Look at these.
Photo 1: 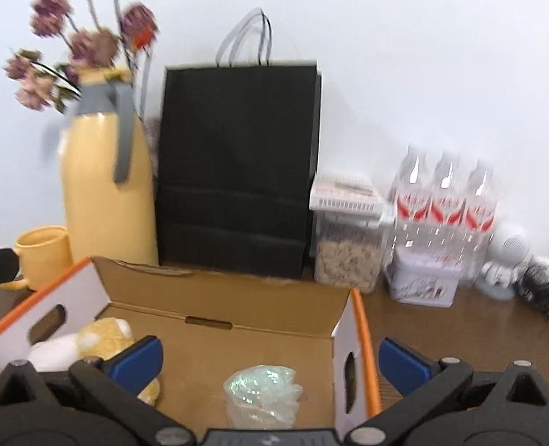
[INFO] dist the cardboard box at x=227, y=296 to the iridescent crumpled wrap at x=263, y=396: 6.5 in
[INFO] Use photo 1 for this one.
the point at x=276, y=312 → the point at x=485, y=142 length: 18.5 in
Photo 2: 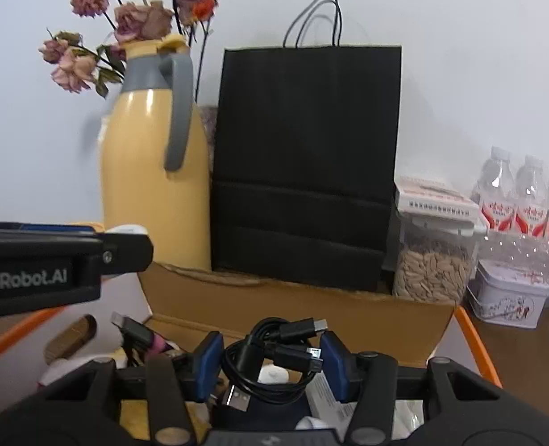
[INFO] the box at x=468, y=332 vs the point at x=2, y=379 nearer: the point at x=2, y=379
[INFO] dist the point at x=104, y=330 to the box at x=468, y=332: 12.5 in
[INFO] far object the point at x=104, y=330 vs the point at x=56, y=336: the point at x=104, y=330
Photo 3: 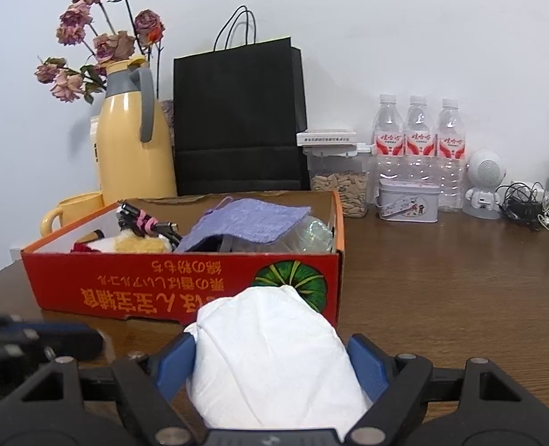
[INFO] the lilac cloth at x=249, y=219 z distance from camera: 12.4 in
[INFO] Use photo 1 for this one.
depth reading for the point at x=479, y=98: 18.8 in
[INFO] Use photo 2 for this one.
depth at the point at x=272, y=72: 16.8 in
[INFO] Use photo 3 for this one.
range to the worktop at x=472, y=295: 11.4 in
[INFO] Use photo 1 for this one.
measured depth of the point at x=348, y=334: 12.2 in
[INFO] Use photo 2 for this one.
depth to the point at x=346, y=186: 16.3 in
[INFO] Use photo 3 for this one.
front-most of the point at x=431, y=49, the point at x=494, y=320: the point at x=494, y=320
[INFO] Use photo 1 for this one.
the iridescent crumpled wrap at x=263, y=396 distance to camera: 8.5 in
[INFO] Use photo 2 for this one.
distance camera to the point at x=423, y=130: 18.3 in
